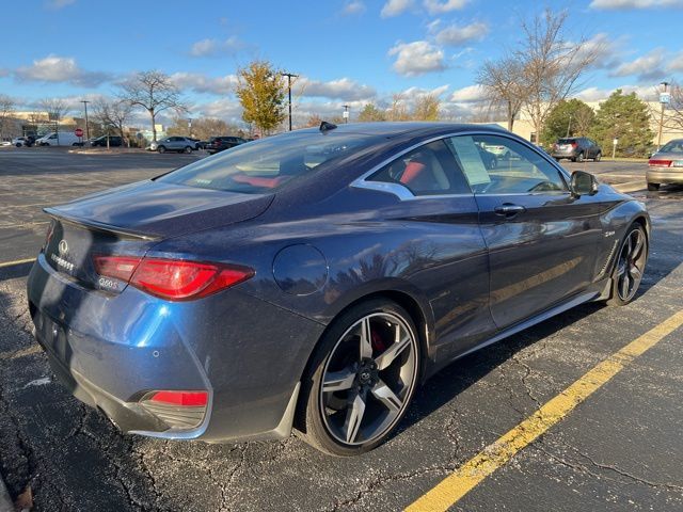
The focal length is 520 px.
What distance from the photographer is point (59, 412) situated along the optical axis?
2777 mm

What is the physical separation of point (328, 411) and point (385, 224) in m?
0.91

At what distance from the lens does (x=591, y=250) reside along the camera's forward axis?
3852mm

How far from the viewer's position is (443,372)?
334cm

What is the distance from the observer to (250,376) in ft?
6.57

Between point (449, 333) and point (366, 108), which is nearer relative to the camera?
point (449, 333)

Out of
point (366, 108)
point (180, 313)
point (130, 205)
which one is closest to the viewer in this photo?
point (180, 313)

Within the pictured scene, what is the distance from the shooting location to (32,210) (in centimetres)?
950

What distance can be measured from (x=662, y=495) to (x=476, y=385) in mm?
1122

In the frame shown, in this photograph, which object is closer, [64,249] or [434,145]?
[64,249]

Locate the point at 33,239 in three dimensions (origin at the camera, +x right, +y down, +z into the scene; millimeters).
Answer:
(-4081, -219, 6887)

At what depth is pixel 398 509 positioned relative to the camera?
212 centimetres

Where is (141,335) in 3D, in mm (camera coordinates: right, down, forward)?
(-721, 286, 1871)

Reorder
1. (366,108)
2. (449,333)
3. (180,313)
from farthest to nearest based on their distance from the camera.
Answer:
(366,108) > (449,333) > (180,313)

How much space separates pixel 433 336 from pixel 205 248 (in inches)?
50.9

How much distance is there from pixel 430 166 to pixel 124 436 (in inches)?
83.5

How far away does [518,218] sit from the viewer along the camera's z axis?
312 centimetres

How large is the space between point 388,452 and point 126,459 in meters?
1.23

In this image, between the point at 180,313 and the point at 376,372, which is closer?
the point at 180,313

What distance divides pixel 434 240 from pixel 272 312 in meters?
0.99

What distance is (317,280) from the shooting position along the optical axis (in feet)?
6.89

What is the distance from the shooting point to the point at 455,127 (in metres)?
3.17

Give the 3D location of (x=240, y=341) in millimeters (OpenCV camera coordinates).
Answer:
(-380, 324, 1958)
